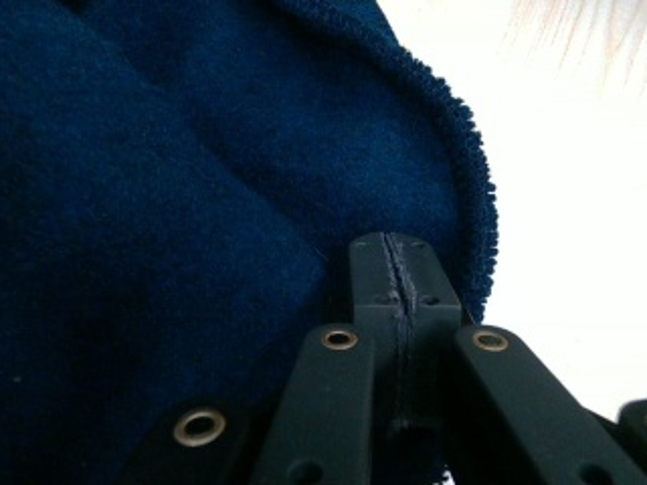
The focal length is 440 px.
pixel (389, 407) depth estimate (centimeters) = 7.5
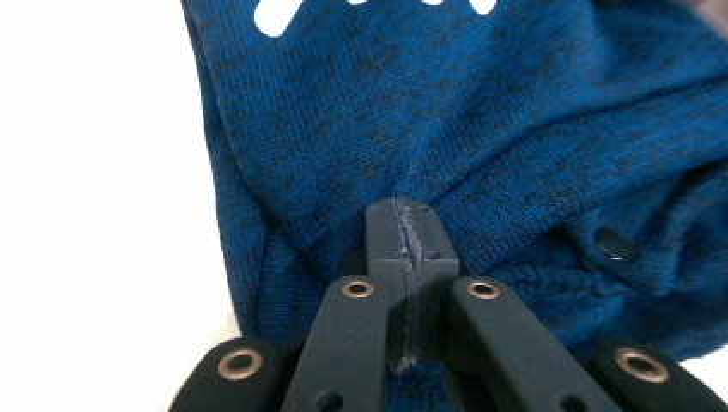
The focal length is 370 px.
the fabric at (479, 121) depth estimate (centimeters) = 14.1
